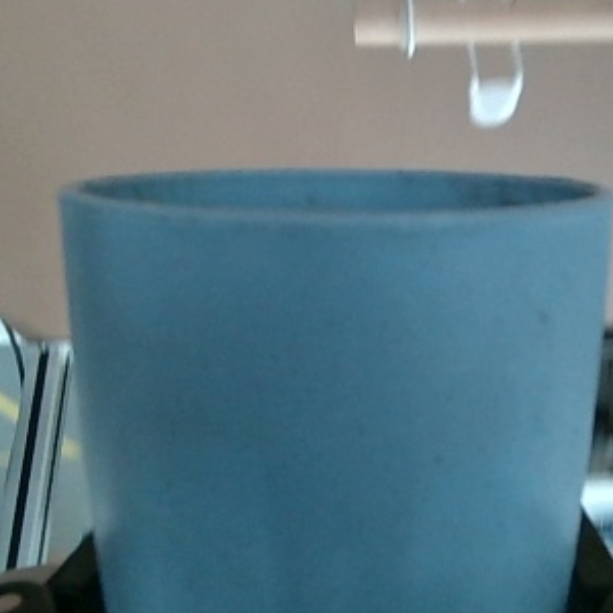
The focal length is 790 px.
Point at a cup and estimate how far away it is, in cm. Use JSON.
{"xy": [338, 438], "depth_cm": 9.1}
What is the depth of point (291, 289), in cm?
8.7
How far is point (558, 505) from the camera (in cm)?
11.2
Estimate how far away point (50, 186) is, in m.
0.625
